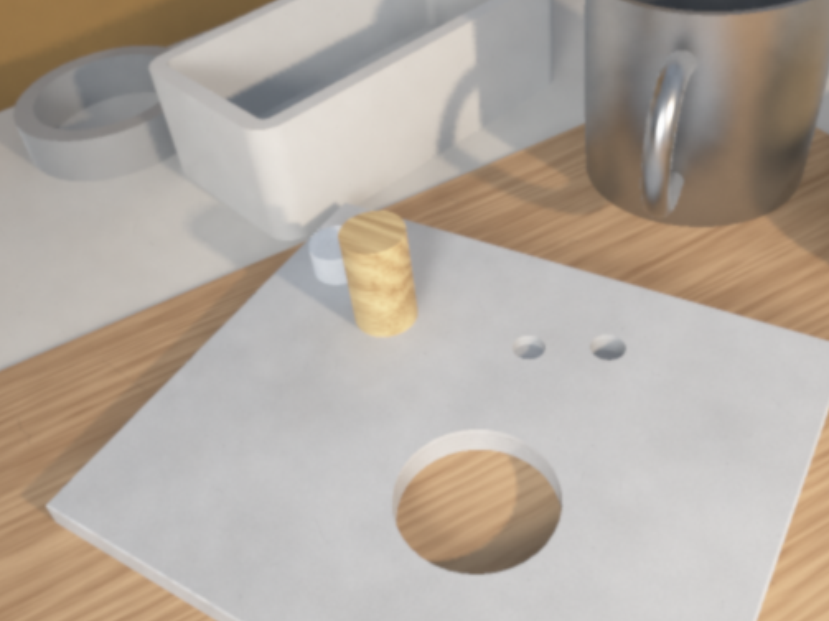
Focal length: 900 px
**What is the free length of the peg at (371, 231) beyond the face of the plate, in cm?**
3.9

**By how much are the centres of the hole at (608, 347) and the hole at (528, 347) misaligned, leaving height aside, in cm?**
2.7

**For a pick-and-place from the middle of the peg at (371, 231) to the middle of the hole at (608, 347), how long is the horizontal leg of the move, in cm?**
8.0

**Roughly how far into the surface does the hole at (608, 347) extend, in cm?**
0.8

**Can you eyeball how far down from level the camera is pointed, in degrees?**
44

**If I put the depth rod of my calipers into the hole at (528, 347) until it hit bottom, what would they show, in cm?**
0.4

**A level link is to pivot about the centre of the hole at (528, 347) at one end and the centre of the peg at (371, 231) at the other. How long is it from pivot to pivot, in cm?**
5.5

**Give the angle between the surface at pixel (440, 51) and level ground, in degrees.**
90

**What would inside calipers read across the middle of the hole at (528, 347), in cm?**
1.1

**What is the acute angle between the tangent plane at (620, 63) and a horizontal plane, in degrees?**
90

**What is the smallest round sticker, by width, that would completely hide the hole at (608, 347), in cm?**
1.2

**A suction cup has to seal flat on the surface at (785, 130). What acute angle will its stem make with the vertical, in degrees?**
89

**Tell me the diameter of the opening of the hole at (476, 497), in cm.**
5.1

